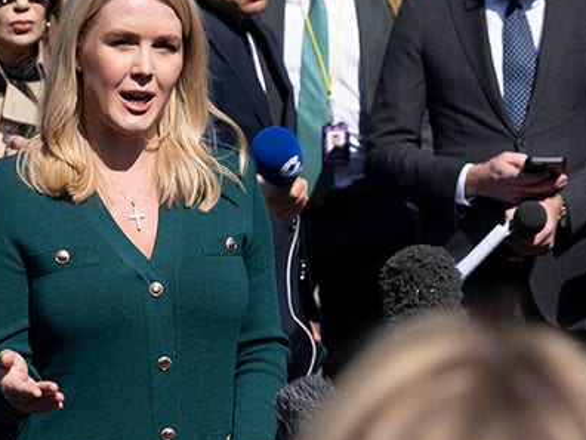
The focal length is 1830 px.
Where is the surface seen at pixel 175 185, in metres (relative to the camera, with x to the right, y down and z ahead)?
(-0.25, -0.07, 3.82)

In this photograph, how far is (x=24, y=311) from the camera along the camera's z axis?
371 cm

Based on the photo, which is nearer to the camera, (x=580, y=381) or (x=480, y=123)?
(x=580, y=381)

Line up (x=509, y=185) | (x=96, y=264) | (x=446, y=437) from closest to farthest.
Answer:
(x=446, y=437), (x=96, y=264), (x=509, y=185)

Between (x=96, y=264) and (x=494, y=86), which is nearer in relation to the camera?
(x=96, y=264)

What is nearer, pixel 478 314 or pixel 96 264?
pixel 96 264

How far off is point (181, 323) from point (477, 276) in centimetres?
175

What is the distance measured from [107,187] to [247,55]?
1767 millimetres

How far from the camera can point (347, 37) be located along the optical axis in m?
5.96

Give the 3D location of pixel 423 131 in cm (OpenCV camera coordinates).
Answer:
(39, -27, 557)

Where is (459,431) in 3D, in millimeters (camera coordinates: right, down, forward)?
(119, 151, 1323)

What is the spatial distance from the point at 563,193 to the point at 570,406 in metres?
3.81

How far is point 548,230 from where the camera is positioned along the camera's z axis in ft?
16.4

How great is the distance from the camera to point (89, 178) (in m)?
3.75

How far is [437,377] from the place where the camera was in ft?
4.44

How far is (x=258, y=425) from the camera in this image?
3.83 meters

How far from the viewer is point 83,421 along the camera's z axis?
12.1 ft

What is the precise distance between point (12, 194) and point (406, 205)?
2.26 m

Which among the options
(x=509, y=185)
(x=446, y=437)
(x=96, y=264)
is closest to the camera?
(x=446, y=437)

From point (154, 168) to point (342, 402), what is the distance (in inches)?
99.2

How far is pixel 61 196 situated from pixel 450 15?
1.93 m

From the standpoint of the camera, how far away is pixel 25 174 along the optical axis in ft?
12.3

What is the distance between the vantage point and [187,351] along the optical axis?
3.75 m
